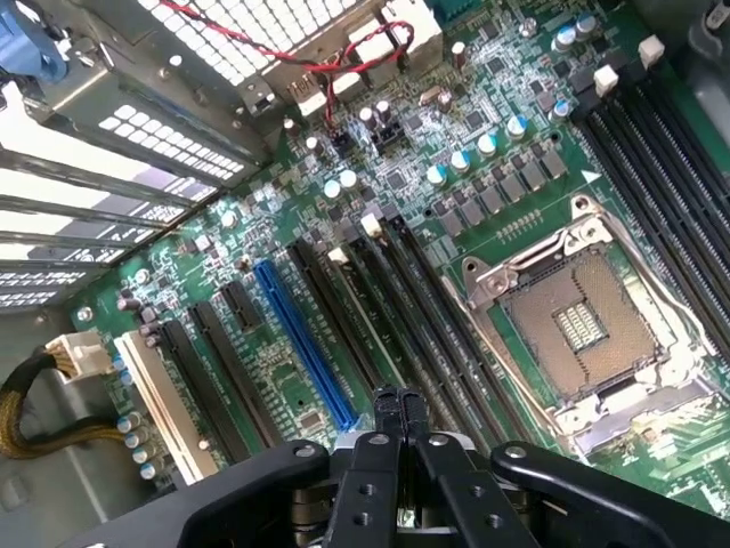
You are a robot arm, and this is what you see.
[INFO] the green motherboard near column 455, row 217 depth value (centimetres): 21
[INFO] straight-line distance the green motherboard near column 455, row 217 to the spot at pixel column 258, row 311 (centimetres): 11
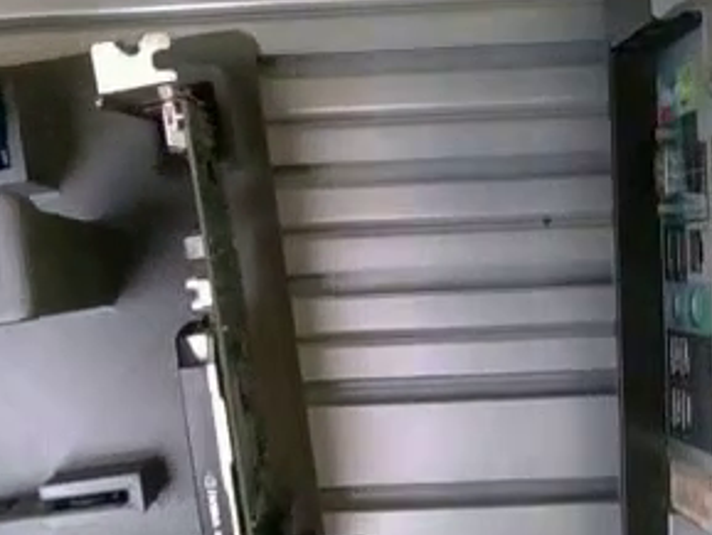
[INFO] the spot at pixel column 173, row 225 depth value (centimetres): 34
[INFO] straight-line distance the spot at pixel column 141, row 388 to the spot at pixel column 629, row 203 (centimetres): 18
